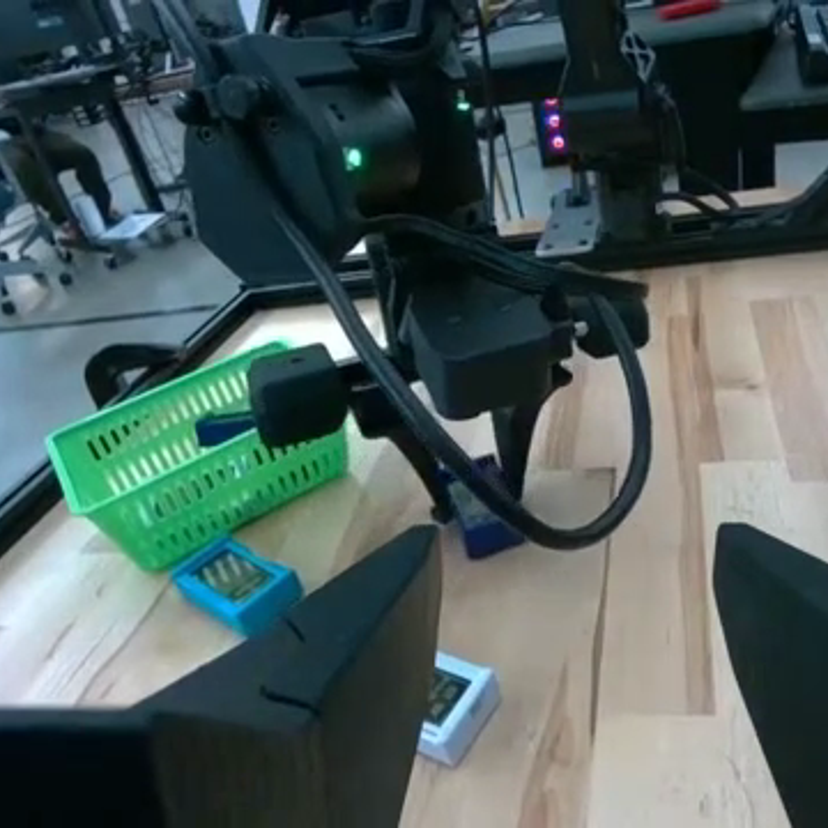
The hand-frame displacement from the fingertips to the white cube-like block at [465, 686] is 1.1 inches left, 5.2 inches down and 5.1 inches forward.
